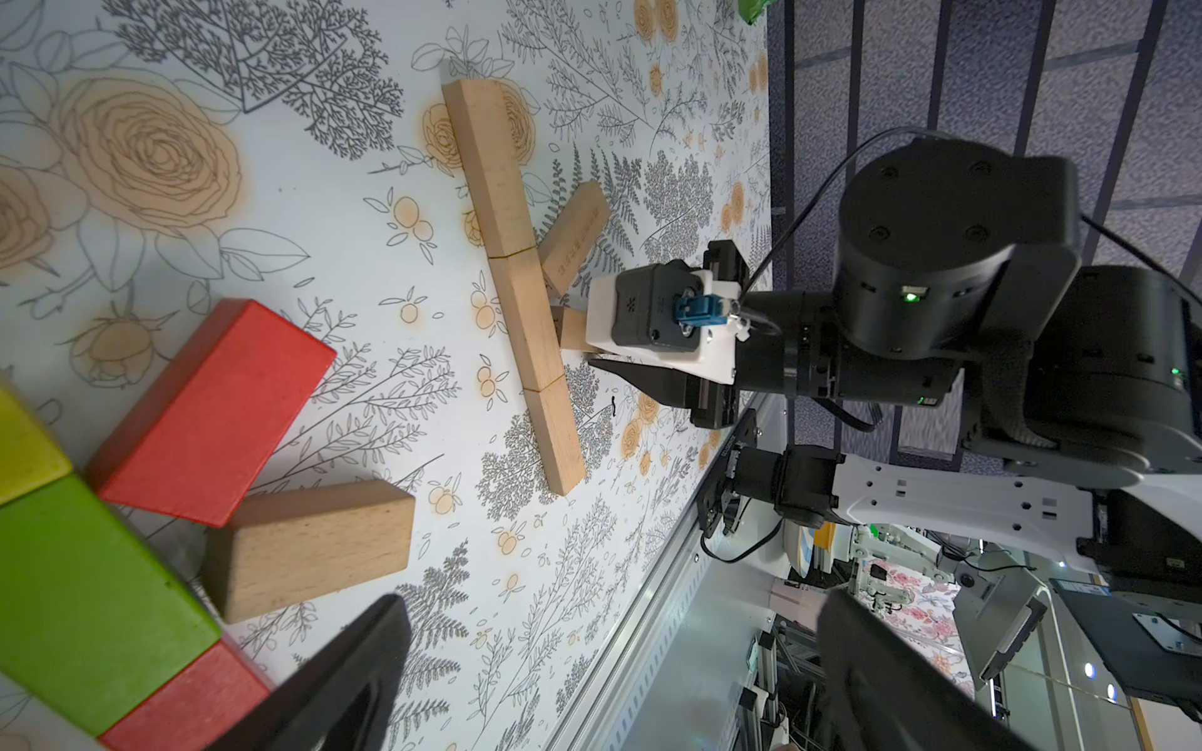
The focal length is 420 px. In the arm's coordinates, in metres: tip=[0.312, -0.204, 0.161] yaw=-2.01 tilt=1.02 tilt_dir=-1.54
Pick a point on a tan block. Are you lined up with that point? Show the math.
Tan block: at (302, 543)
Where the gripper would land if it went straight down: (361, 502)
Offset right in the picture: about -0.020 m
Offset up in the picture: about -0.007 m
Picture right, in the arm's axes = (cos(yaw), sin(yaw)) = (cos(-2.01), sin(-2.01)) = (-0.425, -0.905)
Picture up, in the arm's axes = (-sin(yaw), cos(yaw)) = (0.905, -0.425)
Move = offset right * picture right + offset up * picture up = -0.020 * (-0.425, -0.905) + (-0.007) * (0.905, -0.425) = (0.002, 0.021) m
New position = tip + move = (0.312, -0.204) + (0.002, 0.021) = (0.314, -0.183) m
Distance to move = sqrt(0.002^2 + 0.021^2) = 0.021 m
Lined up (within 0.02 m)? 0.021 >= 0.02, so no
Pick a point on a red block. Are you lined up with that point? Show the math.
Red block: at (181, 460)
Where the gripper would land if it went straight down: (361, 502)
Offset right in the picture: about -0.048 m
Offset up in the picture: about 0.026 m
Picture right, in the arm's axes = (cos(yaw), sin(yaw)) = (cos(-2.01), sin(-2.01)) = (-0.425, -0.905)
Picture up, in the arm's axes = (-sin(yaw), cos(yaw)) = (0.905, -0.425)
Move = offset right * picture right + offset up * picture up = -0.048 * (-0.425, -0.905) + 0.026 * (0.905, -0.425) = (0.044, 0.032) m
New position = tip + move = (0.312, -0.204) + (0.044, 0.032) = (0.356, -0.172) m
Distance to move = sqrt(0.044^2 + 0.032^2) = 0.054 m
Lined up (within 0.02 m)? 0.054 >= 0.02, so no
